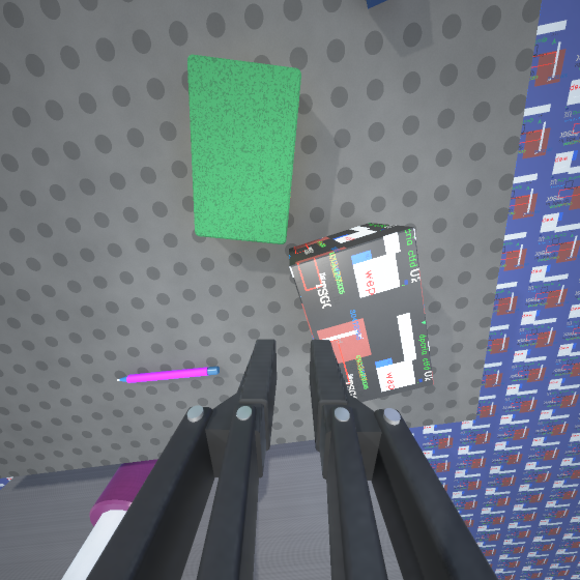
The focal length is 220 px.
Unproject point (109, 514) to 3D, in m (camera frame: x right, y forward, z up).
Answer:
(-0.241, 0.288, -0.299)

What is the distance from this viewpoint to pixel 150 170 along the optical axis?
17.6cm

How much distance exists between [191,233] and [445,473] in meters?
2.063

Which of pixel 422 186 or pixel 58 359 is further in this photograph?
pixel 58 359

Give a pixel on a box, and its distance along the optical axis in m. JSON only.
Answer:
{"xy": [367, 307], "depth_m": 0.137}

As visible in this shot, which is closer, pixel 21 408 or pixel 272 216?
pixel 272 216

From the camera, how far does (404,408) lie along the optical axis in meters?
0.262

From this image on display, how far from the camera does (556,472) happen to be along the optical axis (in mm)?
1409

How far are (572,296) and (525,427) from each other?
2.719 feet

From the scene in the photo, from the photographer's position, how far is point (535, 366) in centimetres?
113.0

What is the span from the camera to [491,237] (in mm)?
196

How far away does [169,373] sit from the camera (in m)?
0.235

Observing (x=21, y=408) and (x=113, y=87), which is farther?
(x=21, y=408)

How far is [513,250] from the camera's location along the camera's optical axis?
3.050 feet

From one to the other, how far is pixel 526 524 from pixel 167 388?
283.7 cm

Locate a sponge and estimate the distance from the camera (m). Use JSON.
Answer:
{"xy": [242, 147], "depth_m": 0.147}

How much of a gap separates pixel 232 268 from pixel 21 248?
0.191 m

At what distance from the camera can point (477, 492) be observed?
1472 millimetres

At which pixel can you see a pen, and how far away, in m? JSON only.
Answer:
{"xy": [171, 374], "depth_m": 0.234}

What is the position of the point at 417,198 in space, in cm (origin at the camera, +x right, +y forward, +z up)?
(10.9, 18.4, 7.8)
